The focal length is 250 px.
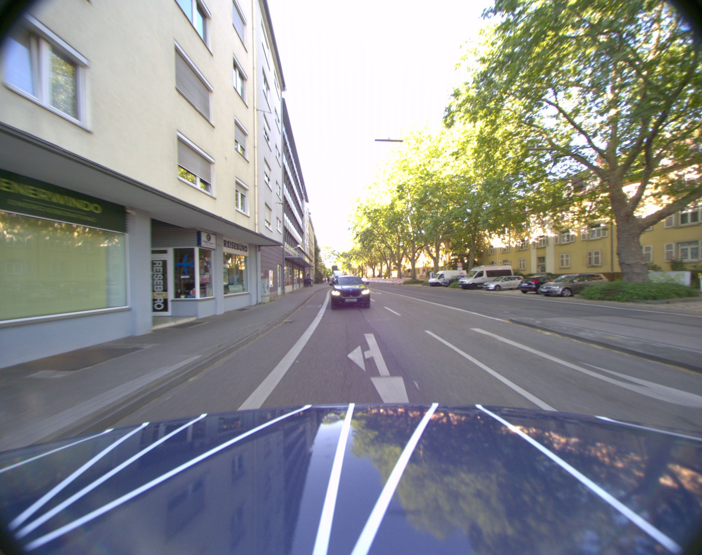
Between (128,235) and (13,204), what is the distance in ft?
6.28

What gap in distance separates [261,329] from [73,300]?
13.7ft

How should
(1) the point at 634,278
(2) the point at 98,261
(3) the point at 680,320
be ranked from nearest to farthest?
(2) the point at 98,261 → (3) the point at 680,320 → (1) the point at 634,278

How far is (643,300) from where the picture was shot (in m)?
12.5

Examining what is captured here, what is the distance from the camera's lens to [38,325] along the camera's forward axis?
173 inches

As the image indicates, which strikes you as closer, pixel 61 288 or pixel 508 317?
pixel 61 288

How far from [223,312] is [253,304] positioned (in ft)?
8.54

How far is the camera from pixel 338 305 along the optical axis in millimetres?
11887

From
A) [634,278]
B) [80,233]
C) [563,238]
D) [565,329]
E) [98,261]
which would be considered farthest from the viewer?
[563,238]

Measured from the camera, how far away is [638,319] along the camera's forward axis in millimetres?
8383

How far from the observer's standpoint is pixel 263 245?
39.7ft

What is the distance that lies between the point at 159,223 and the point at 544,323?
12205 mm

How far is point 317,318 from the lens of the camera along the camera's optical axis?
10.6m

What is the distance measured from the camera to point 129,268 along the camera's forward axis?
5.98m

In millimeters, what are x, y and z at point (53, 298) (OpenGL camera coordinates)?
(-6134, -367, -5060)

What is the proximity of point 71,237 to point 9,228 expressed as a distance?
0.93 meters

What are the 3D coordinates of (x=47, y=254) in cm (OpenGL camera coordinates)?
(-616, 53, -498)

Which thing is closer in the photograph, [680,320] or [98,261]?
[98,261]

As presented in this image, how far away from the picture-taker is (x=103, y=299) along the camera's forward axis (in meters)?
6.04

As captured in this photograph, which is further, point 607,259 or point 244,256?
point 607,259

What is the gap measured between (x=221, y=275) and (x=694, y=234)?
3410 cm

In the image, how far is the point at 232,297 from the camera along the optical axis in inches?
426

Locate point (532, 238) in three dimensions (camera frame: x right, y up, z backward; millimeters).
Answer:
(25741, 5908, -35192)
